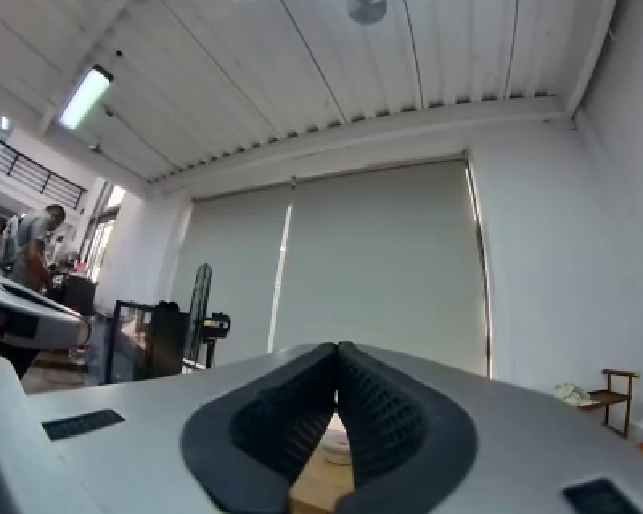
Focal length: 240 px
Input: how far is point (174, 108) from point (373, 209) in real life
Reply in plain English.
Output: Straight-line distance, point (373, 209) to point (174, 108): 2465 millimeters.
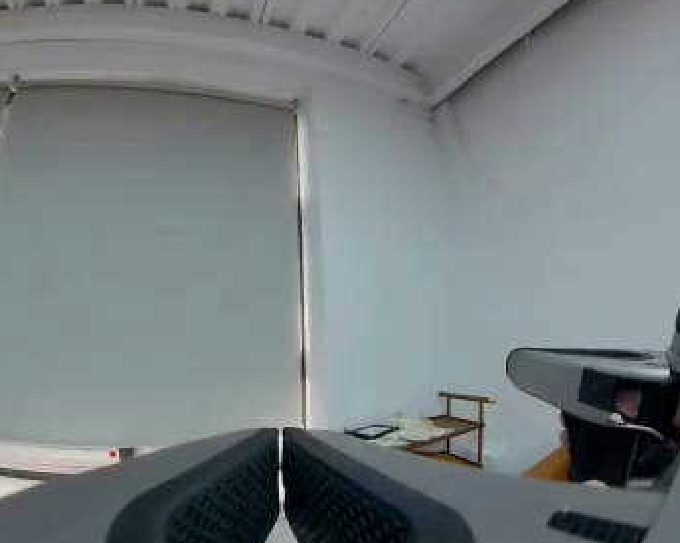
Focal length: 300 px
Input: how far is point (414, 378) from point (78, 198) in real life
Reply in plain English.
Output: Straight-line distance, point (78, 198) to point (414, 378): 2161 millimeters.
